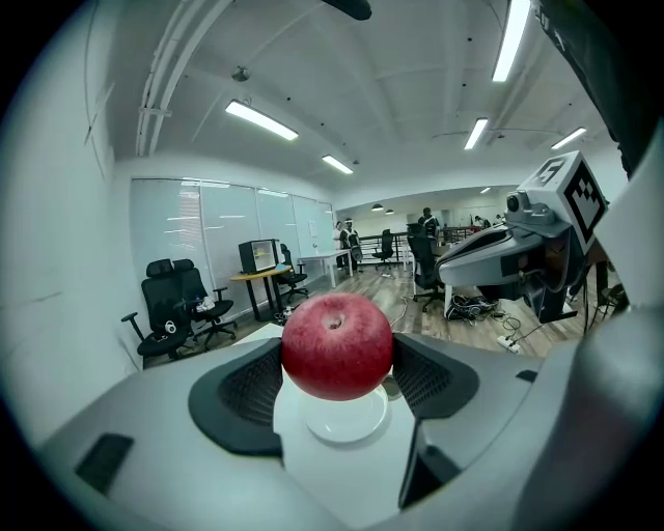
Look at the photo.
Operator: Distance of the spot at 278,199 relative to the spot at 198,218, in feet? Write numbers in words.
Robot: Six feet
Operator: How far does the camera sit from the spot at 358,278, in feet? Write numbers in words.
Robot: Thirteen feet
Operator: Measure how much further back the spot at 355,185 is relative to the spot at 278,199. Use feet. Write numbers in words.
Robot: Five feet
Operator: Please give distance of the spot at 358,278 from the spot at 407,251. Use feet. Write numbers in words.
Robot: Six feet
